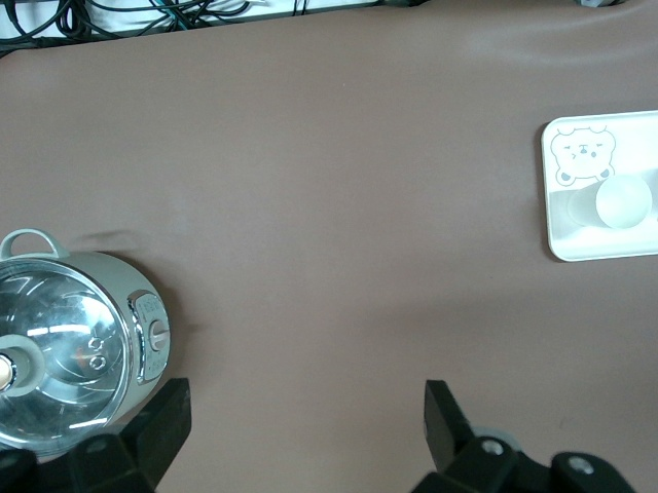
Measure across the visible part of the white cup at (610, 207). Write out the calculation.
Physical span ≈ 6.8 cm
Edges: (610, 178), (610, 227)
Apparent span = 227 - 178 = 49 px
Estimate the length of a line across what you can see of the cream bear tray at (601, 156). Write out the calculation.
Physical span ≈ 22.1 cm
Edges: (599, 115), (608, 257)
Apparent span = √((608 - 599)² + (257 - 115)²) = 142 px
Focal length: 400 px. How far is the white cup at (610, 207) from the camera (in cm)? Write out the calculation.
Distance = focal length · physical span / apparent span = 400 · 6.8 / 49 = 55.5 cm
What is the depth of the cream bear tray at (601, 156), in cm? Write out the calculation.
Distance = focal length · physical span / apparent span = 400 · 22.1 / 142 = 62.3 cm
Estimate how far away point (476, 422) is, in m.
0.620
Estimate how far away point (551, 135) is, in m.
0.614
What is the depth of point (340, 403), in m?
0.616
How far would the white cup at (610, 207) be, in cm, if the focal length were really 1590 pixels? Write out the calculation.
Distance = focal length · physical span / apparent span = 1590 · 6.8 / 49 = 220.7 cm
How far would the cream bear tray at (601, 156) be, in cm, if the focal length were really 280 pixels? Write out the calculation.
Distance = focal length · physical span / apparent span = 280 · 22.1 / 142 = 43.6 cm
